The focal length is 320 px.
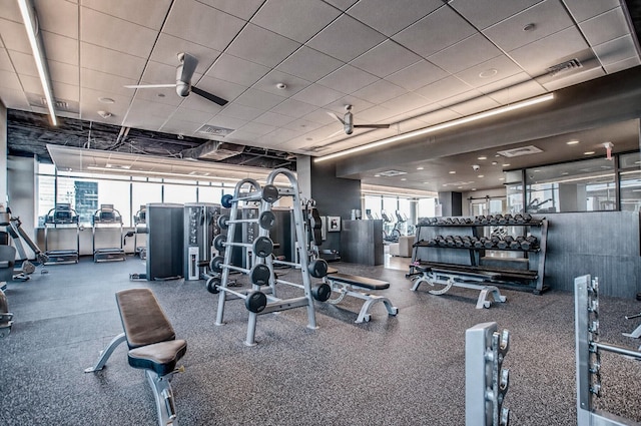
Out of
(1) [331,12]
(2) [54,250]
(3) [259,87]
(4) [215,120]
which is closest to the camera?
(1) [331,12]

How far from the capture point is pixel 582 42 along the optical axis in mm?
3479

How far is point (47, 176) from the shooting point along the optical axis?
32.6 ft

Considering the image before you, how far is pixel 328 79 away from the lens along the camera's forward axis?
4352 mm

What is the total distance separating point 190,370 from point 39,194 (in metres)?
10.5

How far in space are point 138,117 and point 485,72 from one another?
5.55 metres

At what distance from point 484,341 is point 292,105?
16.7 feet

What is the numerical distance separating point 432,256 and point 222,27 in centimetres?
553

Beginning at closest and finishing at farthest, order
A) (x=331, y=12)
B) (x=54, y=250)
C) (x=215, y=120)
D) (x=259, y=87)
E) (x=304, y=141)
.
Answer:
(x=331, y=12) < (x=259, y=87) < (x=215, y=120) < (x=304, y=141) < (x=54, y=250)

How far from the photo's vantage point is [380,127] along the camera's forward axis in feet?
18.9

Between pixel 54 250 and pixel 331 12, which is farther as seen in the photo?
pixel 54 250

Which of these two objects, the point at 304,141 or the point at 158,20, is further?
the point at 304,141

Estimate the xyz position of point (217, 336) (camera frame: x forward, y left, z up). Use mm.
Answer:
(3146, 995, -1194)

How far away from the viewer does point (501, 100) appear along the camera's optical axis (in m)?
5.10

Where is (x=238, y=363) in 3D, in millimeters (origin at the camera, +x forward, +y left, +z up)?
(2531, 637, -1172)

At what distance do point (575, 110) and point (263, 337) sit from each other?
210 inches

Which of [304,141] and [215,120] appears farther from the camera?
[304,141]

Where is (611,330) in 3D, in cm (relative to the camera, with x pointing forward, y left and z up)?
(318, -285, -115)

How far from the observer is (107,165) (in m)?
9.66

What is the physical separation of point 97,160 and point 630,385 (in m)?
11.0

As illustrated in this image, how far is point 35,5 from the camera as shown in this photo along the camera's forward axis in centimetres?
281

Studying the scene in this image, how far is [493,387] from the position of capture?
716 millimetres

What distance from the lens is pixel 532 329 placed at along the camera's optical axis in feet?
10.6
